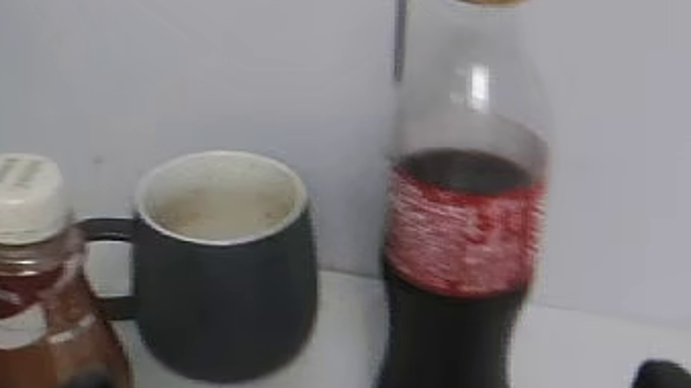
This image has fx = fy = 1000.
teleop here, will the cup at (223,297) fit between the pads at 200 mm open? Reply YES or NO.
YES
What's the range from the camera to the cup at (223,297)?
430 mm
